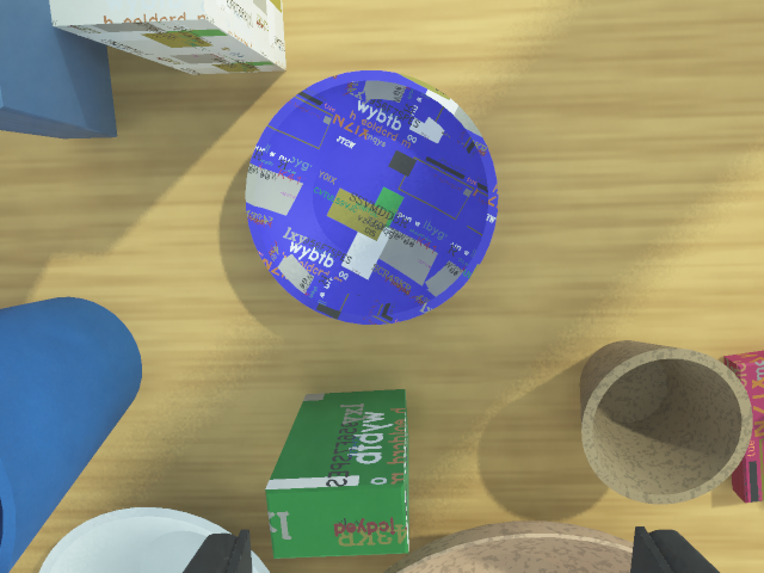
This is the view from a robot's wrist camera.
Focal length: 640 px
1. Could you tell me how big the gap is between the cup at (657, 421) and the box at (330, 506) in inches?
2
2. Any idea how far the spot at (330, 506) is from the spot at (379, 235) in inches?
4
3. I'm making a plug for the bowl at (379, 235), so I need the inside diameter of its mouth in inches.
3
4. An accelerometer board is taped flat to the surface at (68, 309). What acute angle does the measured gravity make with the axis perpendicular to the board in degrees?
83
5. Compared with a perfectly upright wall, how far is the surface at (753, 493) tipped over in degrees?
89
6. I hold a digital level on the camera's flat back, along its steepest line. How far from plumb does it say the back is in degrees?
78
